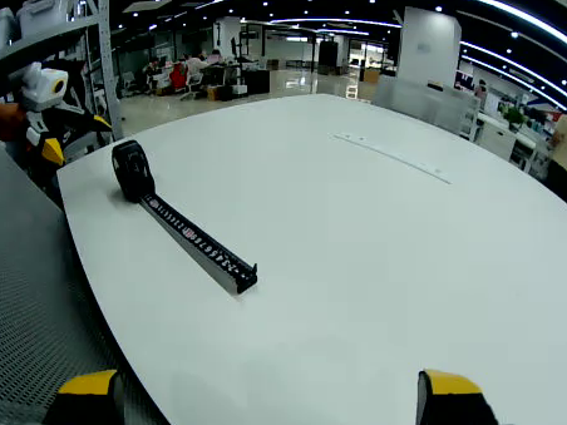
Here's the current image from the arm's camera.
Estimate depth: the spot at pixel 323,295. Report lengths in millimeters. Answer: roughly 232 mm
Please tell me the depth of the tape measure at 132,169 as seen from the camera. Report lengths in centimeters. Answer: roughly 34.0 cm
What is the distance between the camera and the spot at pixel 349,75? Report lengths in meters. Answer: roughly 5.534 m
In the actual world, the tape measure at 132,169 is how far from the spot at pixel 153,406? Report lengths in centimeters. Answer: roughly 31.5 cm
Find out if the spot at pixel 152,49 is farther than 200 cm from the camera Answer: yep
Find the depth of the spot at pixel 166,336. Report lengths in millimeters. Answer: roughly 186 mm
